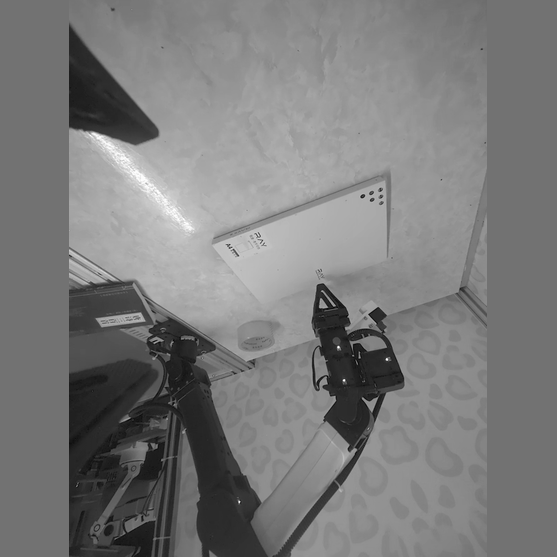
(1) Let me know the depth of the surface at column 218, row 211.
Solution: approximately 15.6 inches
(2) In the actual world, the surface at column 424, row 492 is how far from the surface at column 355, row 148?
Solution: approximately 30.7 inches
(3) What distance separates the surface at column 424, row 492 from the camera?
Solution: approximately 24.2 inches
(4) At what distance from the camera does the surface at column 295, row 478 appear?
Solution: approximately 16.3 inches
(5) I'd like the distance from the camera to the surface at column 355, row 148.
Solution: approximately 13.8 inches
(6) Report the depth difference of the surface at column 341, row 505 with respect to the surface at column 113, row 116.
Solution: approximately 23.0 inches
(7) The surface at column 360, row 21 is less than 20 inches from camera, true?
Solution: yes
